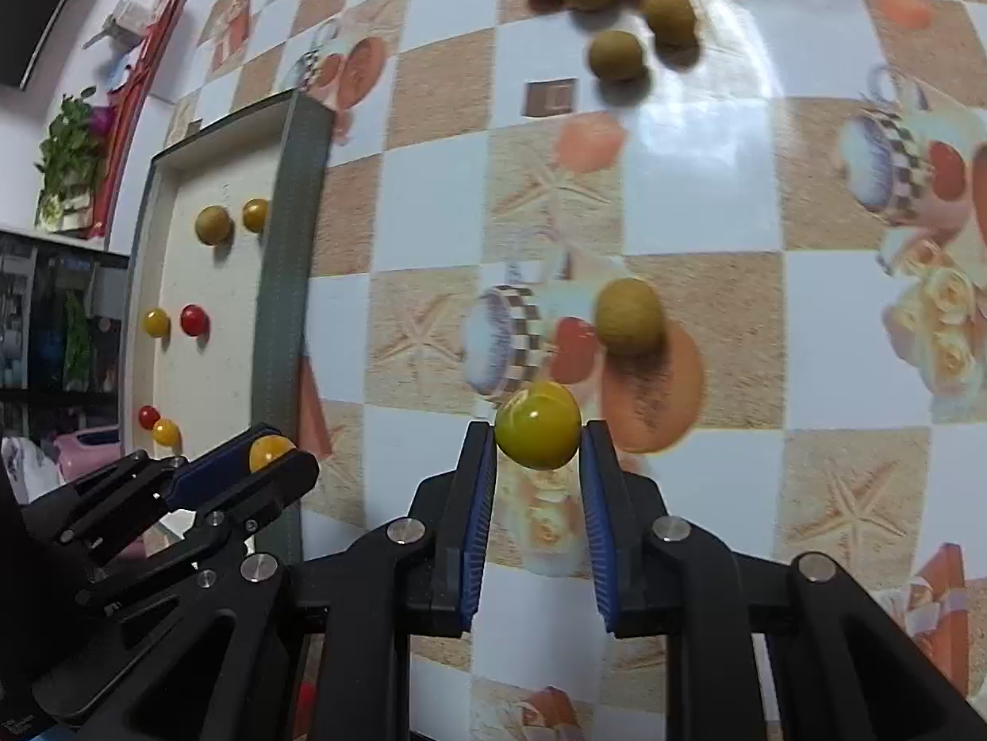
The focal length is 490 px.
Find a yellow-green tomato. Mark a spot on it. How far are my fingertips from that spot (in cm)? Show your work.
Where the fingertips would meet: pixel (539, 450), depth ~ 12.9 cm
Yellow-green tomato: pixel (539, 419), depth ~ 11.2 cm
Forward = object depth - fingertip depth = 11.2 - 12.9 = -1.7 cm
Right of the fingertips ~ 0.0 cm
Down from the fingertips ~ -1.2 cm
Distance = sqrt(forward**2 + right**2 + down**2) = sqrt((-1.7)**2 + 0.0**2 + (-1.2)**2) = 2.1 cm
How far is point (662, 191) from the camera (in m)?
0.184
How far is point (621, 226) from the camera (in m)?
0.189
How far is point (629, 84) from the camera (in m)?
0.194
